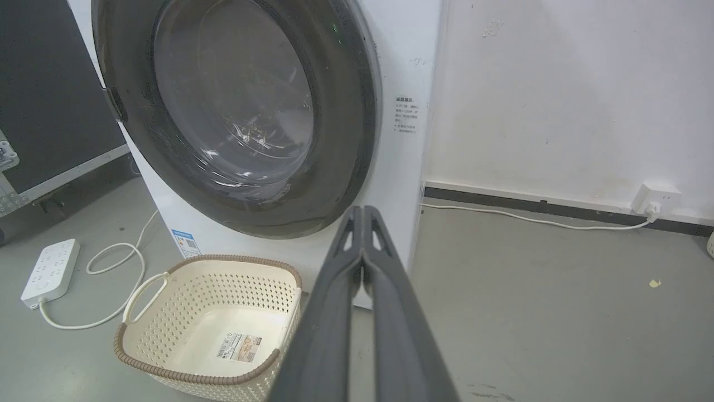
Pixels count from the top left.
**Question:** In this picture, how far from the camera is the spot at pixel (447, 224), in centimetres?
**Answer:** It's roughly 90.5 centimetres from the lens.

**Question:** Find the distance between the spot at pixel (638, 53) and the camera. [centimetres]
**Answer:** The camera is 63.2 centimetres from the spot at pixel (638, 53).

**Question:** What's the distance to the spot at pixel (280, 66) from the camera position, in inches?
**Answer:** It's about 16.3 inches away.

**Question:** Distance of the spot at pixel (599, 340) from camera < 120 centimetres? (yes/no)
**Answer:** yes

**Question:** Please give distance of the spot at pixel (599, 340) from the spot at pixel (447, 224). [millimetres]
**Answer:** ~466 millimetres

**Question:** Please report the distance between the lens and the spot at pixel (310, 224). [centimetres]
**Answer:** 45.0 centimetres or so.

